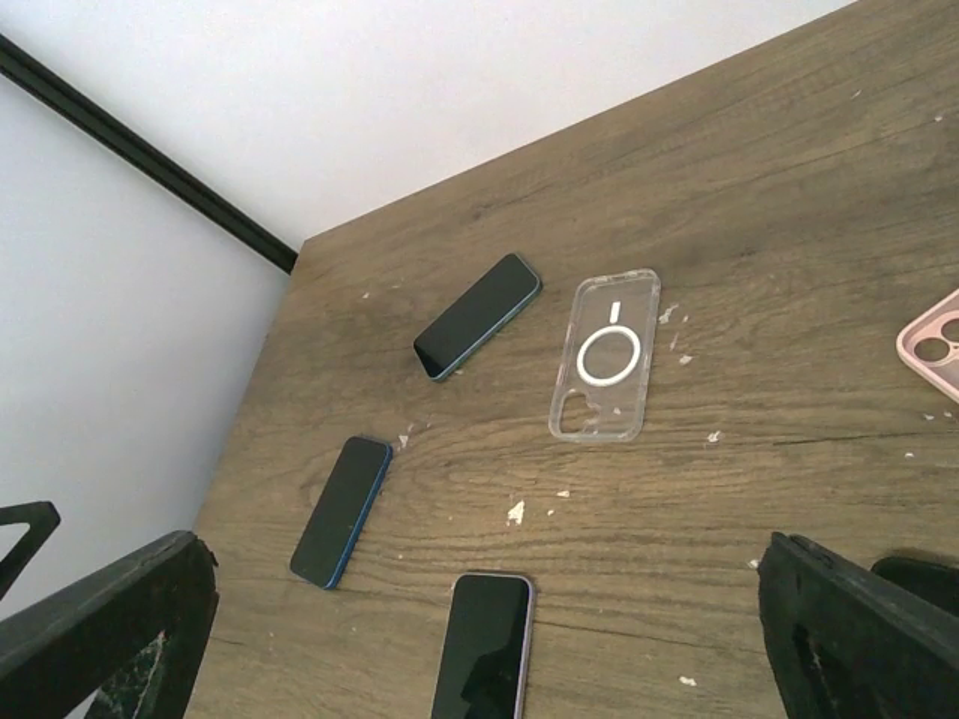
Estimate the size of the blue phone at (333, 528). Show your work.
Actual size ≈ 14.8 cm
Opposite edges: (310, 581), (374, 438)
Size in the image = √((374 - 310)² + (581 - 438)²) = 157 px
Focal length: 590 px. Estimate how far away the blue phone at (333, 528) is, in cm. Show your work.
Depth = focal length × actual size / size in the image = 590 × 14.8 / 157 = 55.6 cm
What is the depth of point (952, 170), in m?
0.383
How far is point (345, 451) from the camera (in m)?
0.617
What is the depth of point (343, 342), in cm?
73.6
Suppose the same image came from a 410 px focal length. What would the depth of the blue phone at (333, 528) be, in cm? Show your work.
Depth = focal length × actual size / size in the image = 410 × 14.8 / 157 = 38.6 cm
